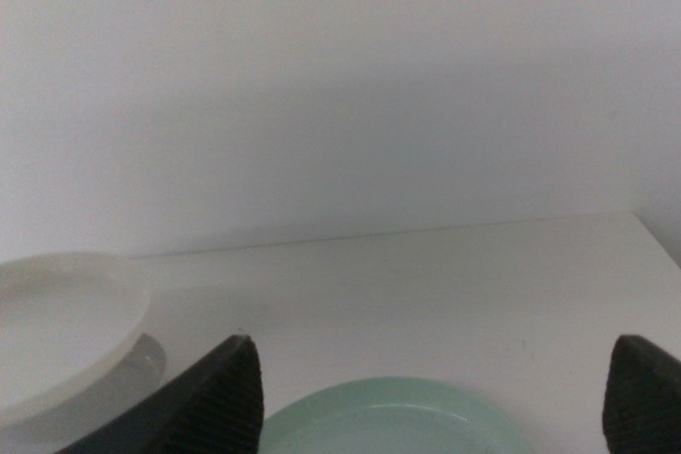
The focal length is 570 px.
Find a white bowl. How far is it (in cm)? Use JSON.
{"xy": [63, 322], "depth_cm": 43.7}
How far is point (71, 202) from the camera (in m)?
0.657
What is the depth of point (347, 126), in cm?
61.3
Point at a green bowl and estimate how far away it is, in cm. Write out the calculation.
Location: (397, 423)
Opposite edges: (274, 415), (505, 415)
Size in pixels = 505 - 274 = 231 px
True size ≈ 14.9 cm
Depth = focal length × true size / size in pixels = 570 × 14.9 / 231 = 36.8 cm
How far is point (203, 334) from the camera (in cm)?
50.9
